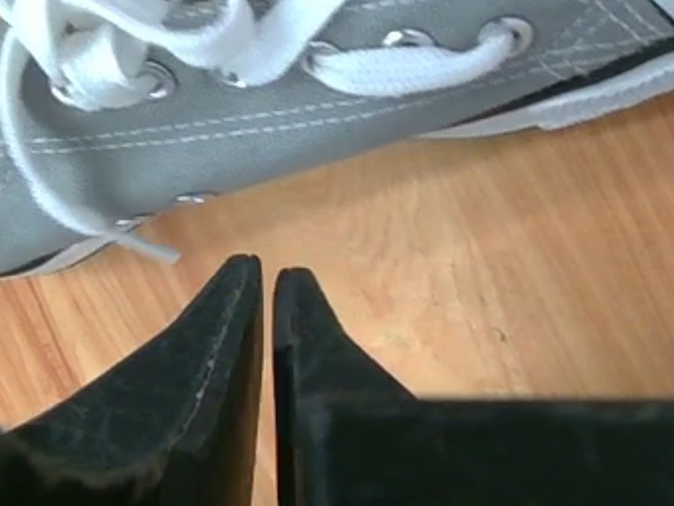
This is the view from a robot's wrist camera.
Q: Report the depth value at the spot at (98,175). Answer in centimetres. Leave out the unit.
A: 16.6
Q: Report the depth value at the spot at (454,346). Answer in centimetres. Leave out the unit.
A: 21.3
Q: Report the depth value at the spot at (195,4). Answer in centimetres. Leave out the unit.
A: 14.3
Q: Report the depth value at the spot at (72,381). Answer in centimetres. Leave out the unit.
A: 26.3
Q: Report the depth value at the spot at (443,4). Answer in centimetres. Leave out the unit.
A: 13.9
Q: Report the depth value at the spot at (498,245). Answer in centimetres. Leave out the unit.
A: 20.3
